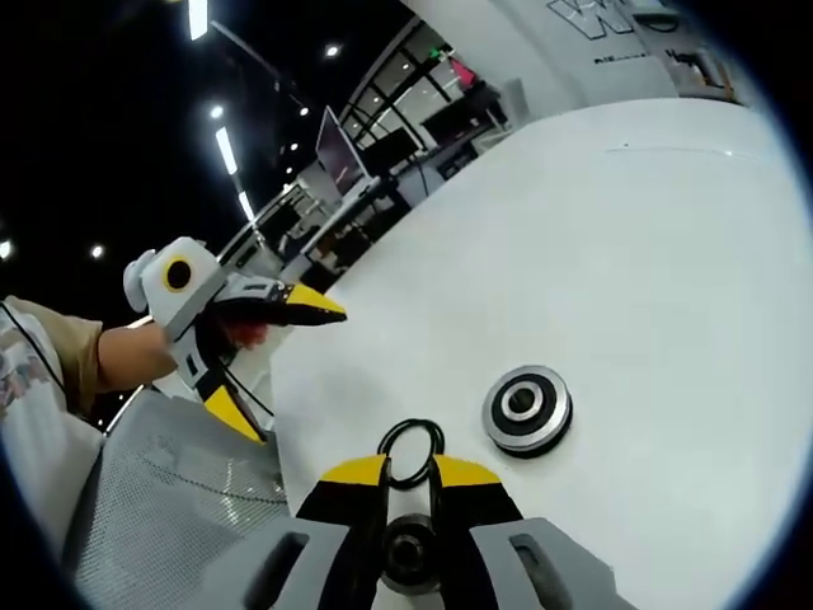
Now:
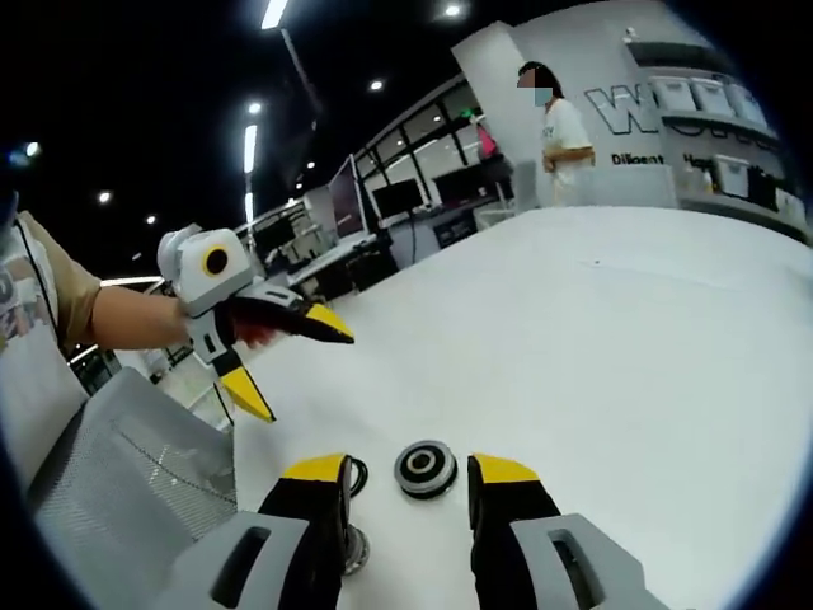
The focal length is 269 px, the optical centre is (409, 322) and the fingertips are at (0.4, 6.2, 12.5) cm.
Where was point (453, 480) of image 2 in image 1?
[571, 422]
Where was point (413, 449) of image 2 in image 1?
[506, 382]
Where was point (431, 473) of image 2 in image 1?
[539, 417]
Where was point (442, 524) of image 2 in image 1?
[563, 487]
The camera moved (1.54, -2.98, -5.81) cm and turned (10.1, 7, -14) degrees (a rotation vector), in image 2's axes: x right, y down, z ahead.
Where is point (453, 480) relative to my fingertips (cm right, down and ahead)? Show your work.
Same point in image 1: (571, 422)
Lens distortion: too large to triangulate
Depth: about 15.9 cm
Right of the camera: about 3.0 cm
Down from the camera: about 10.8 cm
From the fingertips = (right, down, depth) - fingertips = (3.0, 10.8, 15.9) - (0.4, 6.2, 12.5) = (2.6, 4.6, 3.4) cm
Would the fingertips close on that exact spot? no
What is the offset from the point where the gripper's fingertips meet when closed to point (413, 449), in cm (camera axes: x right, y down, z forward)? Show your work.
Same point in image 1: (506, 382)
Lens distortion: too large to triangulate
Depth: about 17.6 cm
Right of the camera: about 0.3 cm
Down from the camera: about 9.0 cm
From the fingertips = (right, down, depth) - fingertips = (0.3, 9.0, 17.6) - (0.4, 6.2, 12.5) = (-0.1, 2.8, 5.1) cm
Would the fingertips close on that exact spot? no
